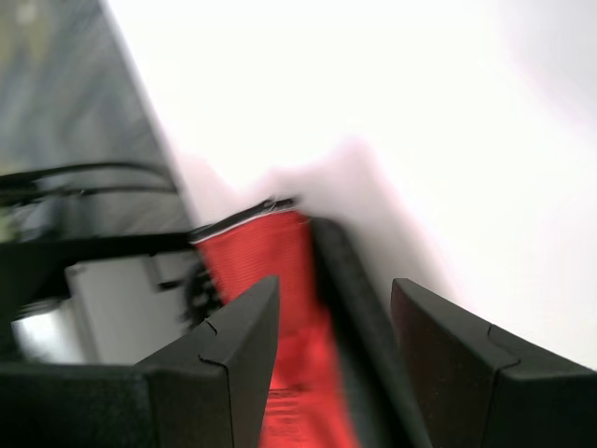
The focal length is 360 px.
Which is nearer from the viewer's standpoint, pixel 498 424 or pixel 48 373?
pixel 48 373

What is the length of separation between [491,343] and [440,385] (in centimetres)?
1.7

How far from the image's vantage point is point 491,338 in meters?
0.067

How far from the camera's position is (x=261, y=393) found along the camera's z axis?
8.2cm

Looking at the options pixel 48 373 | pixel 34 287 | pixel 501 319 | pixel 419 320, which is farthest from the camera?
pixel 34 287

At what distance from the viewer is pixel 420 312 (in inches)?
3.28

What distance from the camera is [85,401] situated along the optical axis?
0.035 meters

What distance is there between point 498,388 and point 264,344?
0.048m

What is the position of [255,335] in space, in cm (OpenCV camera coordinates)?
(-1.0, 2.2, 7.3)

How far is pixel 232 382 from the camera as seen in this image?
60 millimetres

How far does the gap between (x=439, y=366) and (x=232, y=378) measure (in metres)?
0.043

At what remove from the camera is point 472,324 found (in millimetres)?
73

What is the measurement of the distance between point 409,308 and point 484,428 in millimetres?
32

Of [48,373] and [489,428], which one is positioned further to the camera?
[489,428]

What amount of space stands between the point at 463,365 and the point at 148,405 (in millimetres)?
55

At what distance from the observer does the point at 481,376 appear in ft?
0.199

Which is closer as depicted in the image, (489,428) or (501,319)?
(489,428)

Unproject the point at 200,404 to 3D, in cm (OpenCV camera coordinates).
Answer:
(-1.4, 2.3, 4.7)

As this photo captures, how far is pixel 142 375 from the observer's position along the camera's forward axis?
1.35 inches

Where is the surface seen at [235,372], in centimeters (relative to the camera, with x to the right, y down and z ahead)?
(-1.2, 2.5, 6.1)

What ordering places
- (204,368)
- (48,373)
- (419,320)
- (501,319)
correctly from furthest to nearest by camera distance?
(501,319) > (419,320) > (204,368) > (48,373)

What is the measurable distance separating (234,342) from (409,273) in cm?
20.0

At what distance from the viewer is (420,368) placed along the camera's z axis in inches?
3.33
